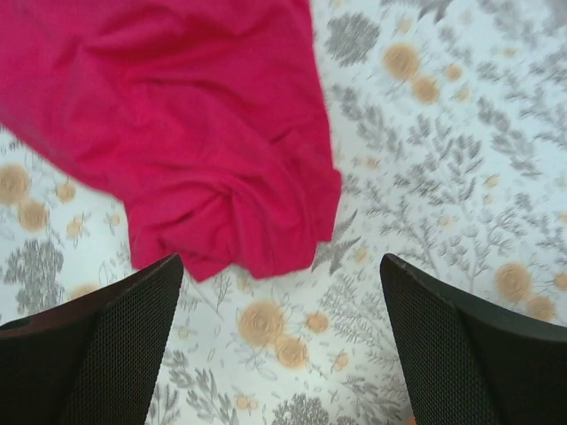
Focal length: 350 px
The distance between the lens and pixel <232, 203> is 12.6in.
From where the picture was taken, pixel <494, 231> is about 14.3in away.
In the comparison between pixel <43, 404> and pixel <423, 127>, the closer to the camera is pixel <43, 404>.
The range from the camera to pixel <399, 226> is 14.2in.
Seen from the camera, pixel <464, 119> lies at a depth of 14.7in.
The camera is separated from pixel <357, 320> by 13.8in.
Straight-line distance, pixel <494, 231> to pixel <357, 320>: 6.8in.
